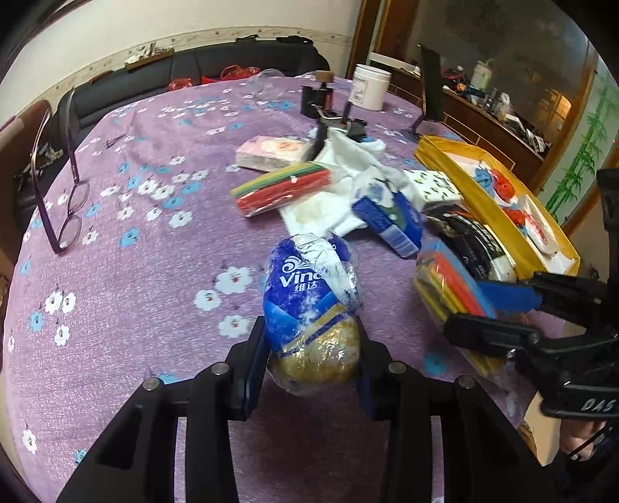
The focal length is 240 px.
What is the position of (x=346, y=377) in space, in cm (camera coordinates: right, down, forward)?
(1.6, 4.8, 8.8)

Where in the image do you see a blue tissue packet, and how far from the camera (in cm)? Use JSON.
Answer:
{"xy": [391, 221], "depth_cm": 17.7}

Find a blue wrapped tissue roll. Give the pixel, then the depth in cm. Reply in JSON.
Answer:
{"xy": [310, 306], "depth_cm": 10.2}

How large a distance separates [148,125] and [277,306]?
0.447m

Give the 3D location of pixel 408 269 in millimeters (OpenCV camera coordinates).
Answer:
(87, 8, 195)

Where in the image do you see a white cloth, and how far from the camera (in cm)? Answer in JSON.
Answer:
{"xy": [341, 182], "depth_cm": 19.5}

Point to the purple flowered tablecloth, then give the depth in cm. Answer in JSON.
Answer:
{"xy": [155, 271], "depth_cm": 15.9}

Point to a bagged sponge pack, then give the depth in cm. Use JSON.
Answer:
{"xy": [449, 290], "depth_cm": 10.0}

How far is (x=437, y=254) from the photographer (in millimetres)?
109

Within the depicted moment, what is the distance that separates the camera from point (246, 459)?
0.095 metres

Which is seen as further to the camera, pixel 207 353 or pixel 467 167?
pixel 467 167

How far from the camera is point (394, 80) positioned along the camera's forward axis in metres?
1.046

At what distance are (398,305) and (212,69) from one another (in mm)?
1522

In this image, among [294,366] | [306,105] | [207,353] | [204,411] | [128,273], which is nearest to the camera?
[204,411]

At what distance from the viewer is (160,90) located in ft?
2.824

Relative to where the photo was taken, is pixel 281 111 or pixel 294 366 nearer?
pixel 294 366

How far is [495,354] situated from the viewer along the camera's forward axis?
78mm

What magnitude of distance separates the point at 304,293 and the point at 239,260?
8.8cm

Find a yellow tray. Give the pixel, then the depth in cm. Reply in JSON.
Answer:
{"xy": [499, 217], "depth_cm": 22.0}

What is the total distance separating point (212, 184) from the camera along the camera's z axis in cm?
22.8

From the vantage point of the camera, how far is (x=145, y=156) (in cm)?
25.0

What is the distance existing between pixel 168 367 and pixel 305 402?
87 millimetres

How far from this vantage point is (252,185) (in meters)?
0.190
